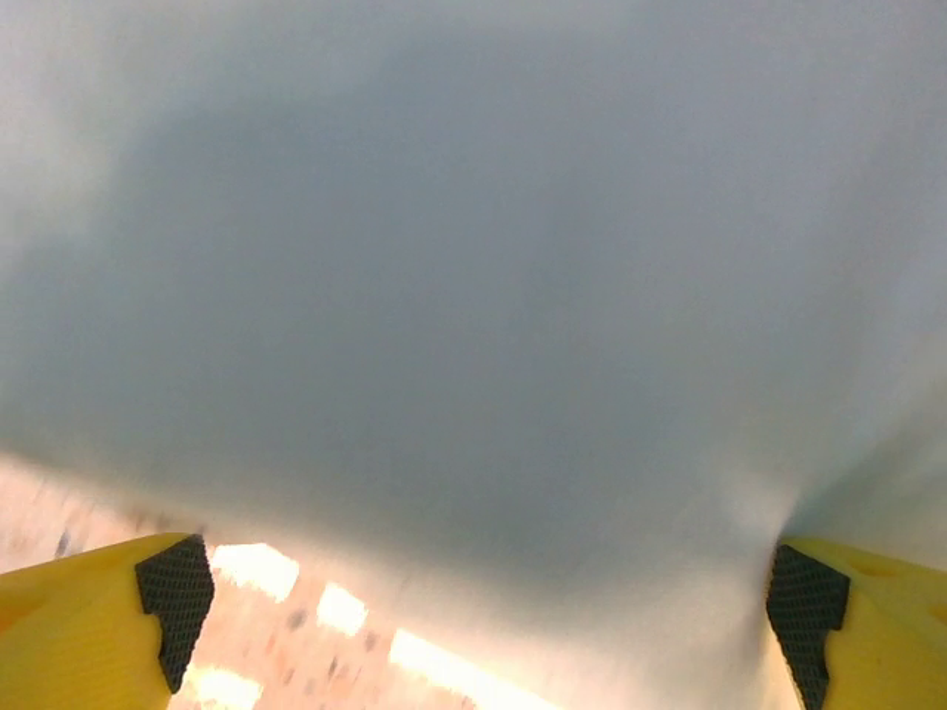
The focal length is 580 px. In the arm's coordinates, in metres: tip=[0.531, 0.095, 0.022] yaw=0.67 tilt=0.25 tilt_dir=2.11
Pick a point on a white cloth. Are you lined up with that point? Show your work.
White cloth: at (474, 296)
Going straight down, the gripper lands at: (480, 544)
Offset right in the picture ~ -0.001 m
Offset up in the picture ~ 0.043 m
Picture right, in the arm's axes = (cos(yaw), sin(yaw)) = (cos(0.67), sin(0.67)) = (0.784, 0.621)
Picture up, in the arm's axes = (-sin(yaw), cos(yaw)) = (-0.621, 0.784)
Move = offset right * picture right + offset up * picture up = -0.001 * (0.784, 0.621) + 0.043 * (-0.621, 0.784) = (-0.027, 0.033) m
New position = tip + move = (0.531, 0.095) + (-0.027, 0.033) = (0.504, 0.128) m
Length of the move = sqrt((-0.027)**2 + 0.033**2) = 0.043 m
Lined up (within 0.02 m)? 0.043 >= 0.02, so no
